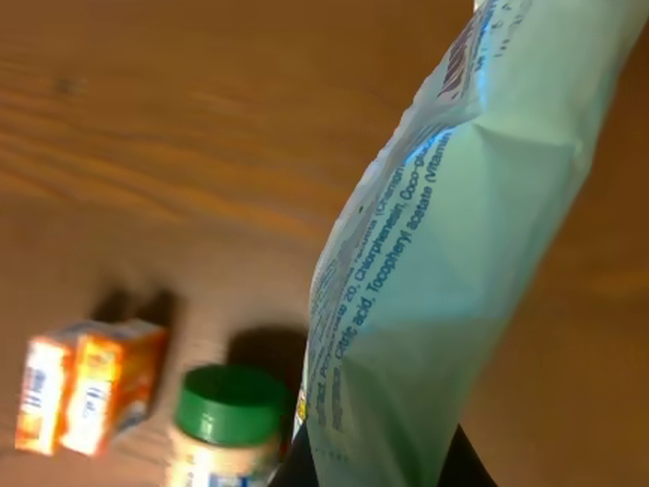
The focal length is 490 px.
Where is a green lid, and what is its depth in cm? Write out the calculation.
Position in the image: (233, 397)
Opposite edges: (179, 398), (282, 413)
Span in pixels = √((282 − 179)² + (413 − 398)²) = 104 px
Physical span ≈ 6.0 cm
Distance = focal length × physical span / span in pixels = 490 × 6.0 / 104 = 28.3 cm
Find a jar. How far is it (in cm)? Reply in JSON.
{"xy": [223, 432], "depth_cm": 27.2}
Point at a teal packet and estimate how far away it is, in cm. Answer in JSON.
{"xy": [463, 194], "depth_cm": 6.8}
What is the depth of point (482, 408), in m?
0.316
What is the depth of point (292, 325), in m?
0.330
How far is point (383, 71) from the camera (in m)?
0.314
